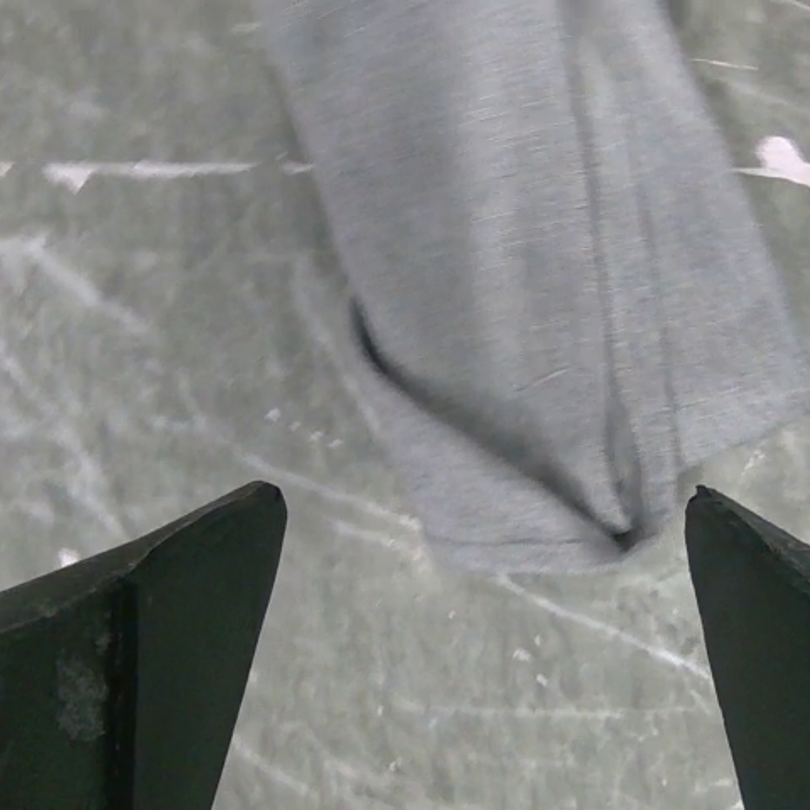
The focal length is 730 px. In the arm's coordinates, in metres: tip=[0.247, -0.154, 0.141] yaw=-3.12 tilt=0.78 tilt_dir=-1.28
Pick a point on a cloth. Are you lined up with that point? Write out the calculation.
Cloth: pixel (579, 350)
Spot straight below the gripper: (577, 415)
Gap right in the image ≈ -0.001 m
Gap up in the image ≈ 0.023 m
Image right, in the arm's axes = (cos(yaw), sin(yaw)) = (cos(-3.12), sin(-3.12)) = (-1.000, -0.022)
Image up, in the arm's axes = (-sin(yaw), cos(yaw)) = (0.022, -1.000)
Move = gap right × image right + gap up × image up = -0.001 × (-1.000, -0.022) + 0.023 × (0.022, -1.000) = (0.002, -0.023) m
Target = tip + move = (0.247, -0.154) + (0.002, -0.023) = (0.249, -0.177) m
Length of the move = √(0.002² + (-0.023)²) = 0.023 m
Lined up (within 0.02 m)? 0.023 ≥ 0.02, so no
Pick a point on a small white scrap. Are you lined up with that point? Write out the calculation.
Small white scrap: pixel (783, 164)
Spot straight below the gripper: (577, 415)
Gap right in the image ≈ 0.067 m
Gap up in the image ≈ 0.089 m
Image right, in the arm's axes = (cos(yaw), sin(yaw)) = (cos(-3.12), sin(-3.12)) = (-1.000, -0.022)
Image up, in the arm's axes = (-sin(yaw), cos(yaw)) = (0.022, -1.000)
Move = gap right × image right + gap up × image up = 0.067 × (-1.000, -0.022) + 0.089 × (0.022, -1.000) = (-0.065, -0.090) m
Target = tip + move = (0.247, -0.154) + (-0.065, -0.090) = (0.182, -0.244) m
Length of the move = √((-0.065)² + (-0.090)²) = 0.111 m
Lined up (within 0.02 m)? 0.111 ≥ 0.02, so no
